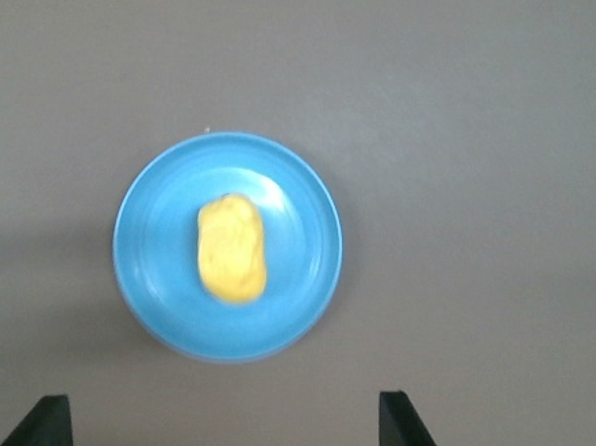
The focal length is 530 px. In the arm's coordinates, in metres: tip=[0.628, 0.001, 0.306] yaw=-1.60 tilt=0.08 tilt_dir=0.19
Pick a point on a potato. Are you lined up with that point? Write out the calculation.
Potato: at (233, 250)
Spot straight below the gripper: (250, 272)
Error right in the picture ≈ -0.014 m
Error up in the picture ≈ 0.019 m
Picture right, in the arm's axes = (cos(yaw), sin(yaw)) = (cos(-1.60), sin(-1.60)) = (-0.029, -1.000)
Picture up, in the arm's axes = (-sin(yaw), cos(yaw)) = (1.000, -0.029)
Move = error right × picture right + error up × picture up = -0.014 × (-0.029, -1.000) + 0.019 × (1.000, -0.029) = (0.019, 0.013) m
Target = tip + move = (0.628, 0.001) + (0.019, 0.013) = (0.647, 0.014) m
Distance to move = √(0.019² + 0.013²) = 0.023 m
Lined up (within 0.02 m)? 0.023 ≥ 0.02, so no
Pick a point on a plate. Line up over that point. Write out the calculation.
Plate: at (149, 292)
Spot straight below the gripper: (250, 272)
Error right in the picture ≈ -0.090 m
Error up in the picture ≈ -0.021 m
Picture right, in the arm's axes = (cos(yaw), sin(yaw)) = (cos(-1.60), sin(-1.60)) = (-0.029, -1.000)
Picture up, in the arm's axes = (-sin(yaw), cos(yaw)) = (1.000, -0.029)
Move = error right × picture right + error up × picture up = -0.090 × (-0.029, -1.000) + (-0.021) × (1.000, -0.029) = (-0.018, 0.091) m
Target = tip + move = (0.628, 0.001) + (-0.018, 0.091) = (0.610, 0.092) m
Distance to move = √((-0.018)² + 0.091²) = 0.093 m
Lined up before the move (within 0.02 m)? 0.093 ≥ 0.02, so no
